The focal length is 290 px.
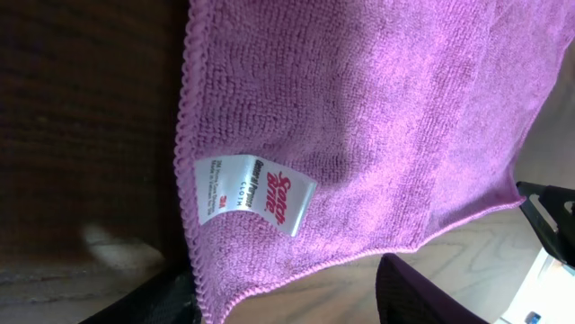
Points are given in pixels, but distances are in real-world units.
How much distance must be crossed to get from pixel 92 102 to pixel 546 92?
13.03 inches

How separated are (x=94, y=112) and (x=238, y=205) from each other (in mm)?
43

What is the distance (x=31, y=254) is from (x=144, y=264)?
0.026 m

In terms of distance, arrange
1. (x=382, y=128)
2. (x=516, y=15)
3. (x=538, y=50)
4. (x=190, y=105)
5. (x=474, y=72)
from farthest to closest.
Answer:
(x=538, y=50) → (x=516, y=15) → (x=474, y=72) → (x=382, y=128) → (x=190, y=105)

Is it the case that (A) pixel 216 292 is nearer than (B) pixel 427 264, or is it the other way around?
(A) pixel 216 292

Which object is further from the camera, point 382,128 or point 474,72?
point 474,72

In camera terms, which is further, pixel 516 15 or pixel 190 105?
pixel 516 15

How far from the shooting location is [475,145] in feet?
0.635

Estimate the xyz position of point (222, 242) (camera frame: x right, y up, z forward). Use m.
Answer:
(-0.021, -0.025, 0.089)

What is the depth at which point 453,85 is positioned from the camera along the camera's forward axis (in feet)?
0.446

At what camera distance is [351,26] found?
0.091 metres

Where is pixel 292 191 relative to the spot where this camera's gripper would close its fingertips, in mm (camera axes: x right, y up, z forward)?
(2, 25, -11)

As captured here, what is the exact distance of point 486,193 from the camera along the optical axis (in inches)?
9.46

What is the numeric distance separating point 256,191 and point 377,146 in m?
0.060

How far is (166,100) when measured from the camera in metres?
0.072

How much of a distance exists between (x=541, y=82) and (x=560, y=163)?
0.312 meters

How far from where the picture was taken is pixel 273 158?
0.088 meters

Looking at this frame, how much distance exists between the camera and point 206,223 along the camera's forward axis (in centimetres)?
8.0

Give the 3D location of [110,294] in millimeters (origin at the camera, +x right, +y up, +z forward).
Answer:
(-51, -38, 82)

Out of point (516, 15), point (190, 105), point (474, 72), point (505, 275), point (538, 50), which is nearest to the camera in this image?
point (190, 105)

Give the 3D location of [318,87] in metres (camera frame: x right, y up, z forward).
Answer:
(0.009, 0.023, 0.092)

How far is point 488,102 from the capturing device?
183 millimetres

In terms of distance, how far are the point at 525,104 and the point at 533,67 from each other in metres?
0.030

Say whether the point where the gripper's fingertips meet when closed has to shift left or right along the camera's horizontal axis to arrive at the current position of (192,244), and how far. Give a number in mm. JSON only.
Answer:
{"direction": "left", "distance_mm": 25}

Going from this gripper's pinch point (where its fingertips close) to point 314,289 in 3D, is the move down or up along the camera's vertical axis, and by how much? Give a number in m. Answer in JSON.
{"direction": "down", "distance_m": 0.030}

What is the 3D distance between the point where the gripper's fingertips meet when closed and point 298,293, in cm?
5.3

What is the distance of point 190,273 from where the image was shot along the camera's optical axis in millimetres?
81
